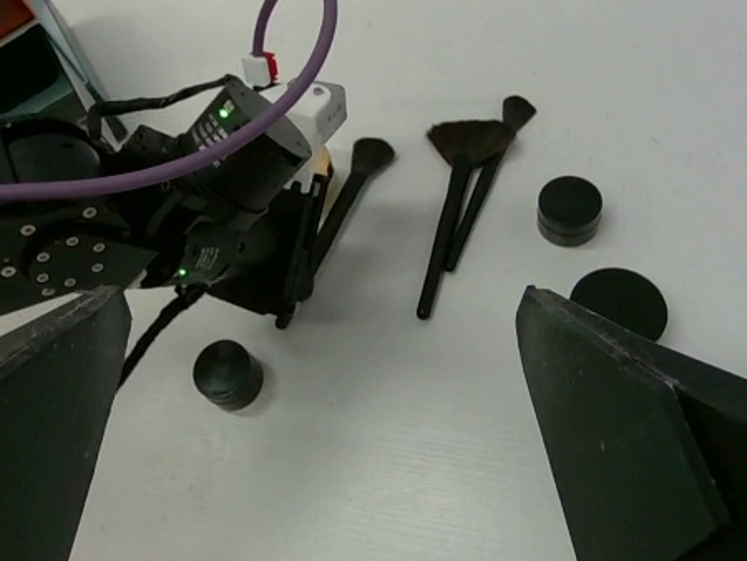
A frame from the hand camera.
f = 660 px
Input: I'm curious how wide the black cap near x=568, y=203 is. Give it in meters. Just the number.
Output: 0.043
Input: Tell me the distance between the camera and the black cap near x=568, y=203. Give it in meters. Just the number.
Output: 0.478
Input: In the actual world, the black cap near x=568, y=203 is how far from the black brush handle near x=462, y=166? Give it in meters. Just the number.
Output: 0.096
